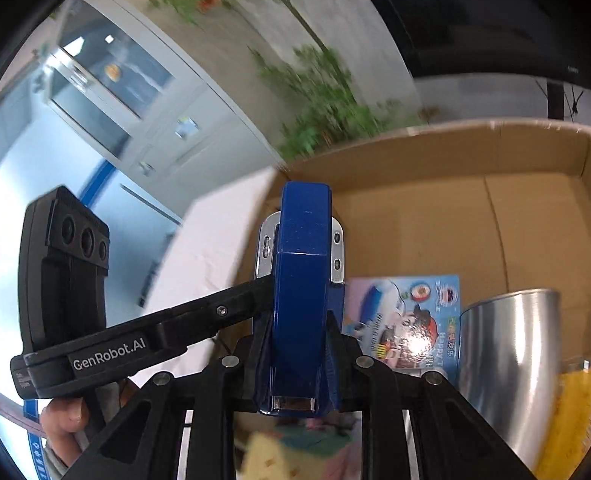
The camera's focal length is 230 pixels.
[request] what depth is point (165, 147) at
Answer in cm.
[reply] 75.1
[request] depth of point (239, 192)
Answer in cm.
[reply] 55.3
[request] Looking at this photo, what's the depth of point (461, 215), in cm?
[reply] 22.5
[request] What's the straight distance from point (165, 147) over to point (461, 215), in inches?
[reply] 37.1
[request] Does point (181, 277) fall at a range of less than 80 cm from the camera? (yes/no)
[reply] yes
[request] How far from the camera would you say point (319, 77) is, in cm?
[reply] 72.1
